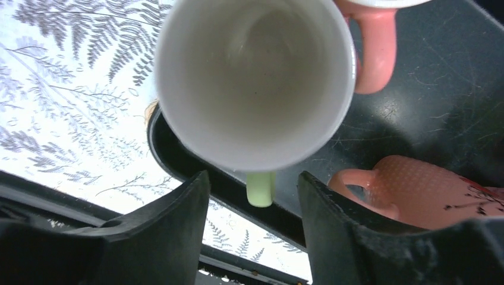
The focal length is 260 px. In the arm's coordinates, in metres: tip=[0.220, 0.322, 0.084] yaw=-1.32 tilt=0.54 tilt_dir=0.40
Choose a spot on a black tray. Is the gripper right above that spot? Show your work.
Black tray: pixel (431, 120)
Going straight down, the gripper lands at: (253, 176)
Offset right in the picture ≈ 0.136 m
Offset up in the picture ≈ 0.017 m
Picture right, in the arm's axes = (cos(yaw), sin(yaw)) = (cos(-1.32), sin(-1.32)) = (0.248, -0.969)
Picture up, in the arm's axes = (-sin(yaw), cos(yaw)) = (0.969, 0.248)
Move = offset right * picture right + offset up * picture up = 0.136 * (0.248, -0.969) + 0.017 * (0.969, 0.248) = (0.050, -0.128) m
Target = tip + move = (0.220, 0.322) + (0.050, -0.128) = (0.270, 0.194) m
Distance to move = sqrt(0.050^2 + (-0.128)^2) = 0.137 m
Lined up (within 0.02 m)? 0.137 >= 0.02, so no
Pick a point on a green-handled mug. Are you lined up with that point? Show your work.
Green-handled mug: pixel (256, 62)
Going straight down, the gripper lands at: (253, 176)
Offset right in the picture ≈ -0.003 m
Offset up in the picture ≈ 0.062 m
Picture right, in the arm's axes = (cos(yaw), sin(yaw)) = (cos(-1.32), sin(-1.32)) = (0.248, -0.969)
Picture up, in the arm's axes = (-sin(yaw), cos(yaw)) = (0.969, 0.248)
Move = offset right * picture right + offset up * picture up = -0.003 * (0.248, -0.969) + 0.062 * (0.969, 0.248) = (0.059, 0.018) m
Target = tip + move = (0.220, 0.322) + (0.059, 0.018) = (0.279, 0.340) m
Distance to move = sqrt(0.059^2 + 0.018^2) = 0.062 m
Lined up (within 0.02 m)? 0.062 >= 0.02, so no
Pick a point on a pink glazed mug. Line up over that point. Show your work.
Pink glazed mug: pixel (417, 193)
Going straight down, the gripper lands at: (253, 176)
Offset right in the picture ≈ 0.098 m
Offset up in the picture ≈ -0.012 m
Picture right, in the arm's axes = (cos(yaw), sin(yaw)) = (cos(-1.32), sin(-1.32)) = (0.248, -0.969)
Picture up, in the arm's axes = (-sin(yaw), cos(yaw)) = (0.969, 0.248)
Move = offset right * picture right + offset up * picture up = 0.098 * (0.248, -0.969) + (-0.012) * (0.969, 0.248) = (0.013, -0.098) m
Target = tip + move = (0.220, 0.322) + (0.013, -0.098) = (0.233, 0.224) m
Distance to move = sqrt(0.013^2 + (-0.098)^2) = 0.099 m
Lined up to begin with (within 0.02 m)? 0.099 >= 0.02, so no
